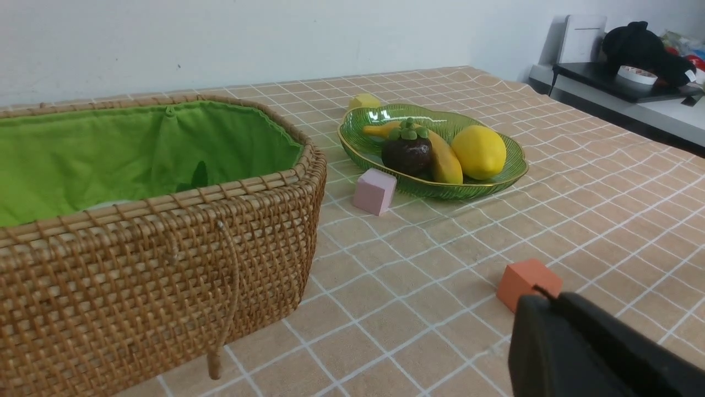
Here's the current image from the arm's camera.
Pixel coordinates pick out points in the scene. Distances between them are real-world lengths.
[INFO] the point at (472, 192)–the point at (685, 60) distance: 1.135 metres.
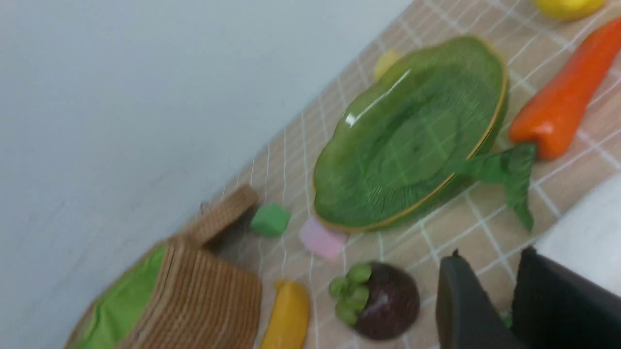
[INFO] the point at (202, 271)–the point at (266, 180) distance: 0.297 metres.
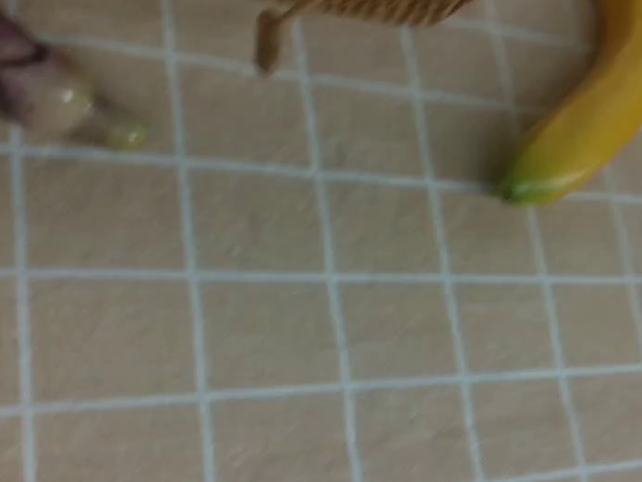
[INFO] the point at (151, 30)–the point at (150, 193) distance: 0.063 metres.
